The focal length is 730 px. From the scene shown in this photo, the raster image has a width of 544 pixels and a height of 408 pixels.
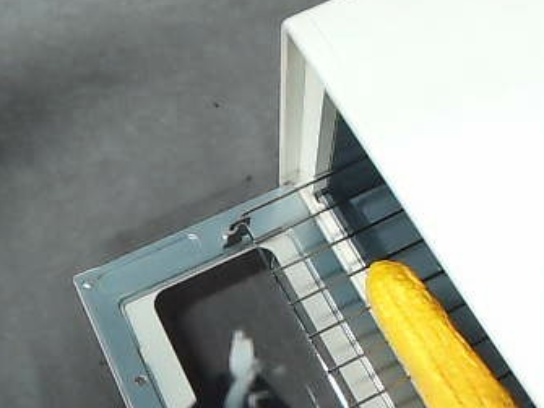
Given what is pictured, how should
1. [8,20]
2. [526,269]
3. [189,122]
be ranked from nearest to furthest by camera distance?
[526,269] → [189,122] → [8,20]

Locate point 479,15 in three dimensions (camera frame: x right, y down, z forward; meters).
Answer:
(0.100, -0.091, 0.367)

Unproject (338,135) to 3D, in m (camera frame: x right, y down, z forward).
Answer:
(0.037, -0.038, 0.415)

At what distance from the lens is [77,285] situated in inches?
18.36

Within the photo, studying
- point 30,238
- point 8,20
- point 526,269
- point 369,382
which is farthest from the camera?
point 8,20

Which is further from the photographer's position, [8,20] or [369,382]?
[8,20]

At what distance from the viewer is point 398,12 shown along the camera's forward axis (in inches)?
14.51

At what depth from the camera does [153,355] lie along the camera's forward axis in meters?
0.453

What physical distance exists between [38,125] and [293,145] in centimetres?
23.0

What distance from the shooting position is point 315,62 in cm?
35.4

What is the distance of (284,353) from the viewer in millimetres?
493

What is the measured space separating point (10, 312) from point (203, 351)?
13.8 centimetres

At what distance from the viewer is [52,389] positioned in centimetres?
47.7

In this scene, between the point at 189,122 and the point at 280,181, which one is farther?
the point at 189,122

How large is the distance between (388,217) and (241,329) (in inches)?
4.95

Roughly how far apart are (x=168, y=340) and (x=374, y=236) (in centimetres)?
15.1

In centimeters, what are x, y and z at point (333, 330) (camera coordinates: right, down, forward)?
(4.1, 8.4, 48.4)

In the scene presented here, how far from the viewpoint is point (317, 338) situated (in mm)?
493

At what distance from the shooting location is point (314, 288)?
0.485m

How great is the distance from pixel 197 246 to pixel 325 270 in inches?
3.42

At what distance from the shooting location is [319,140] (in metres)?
0.427

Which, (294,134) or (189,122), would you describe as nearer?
(294,134)

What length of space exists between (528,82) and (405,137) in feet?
0.213
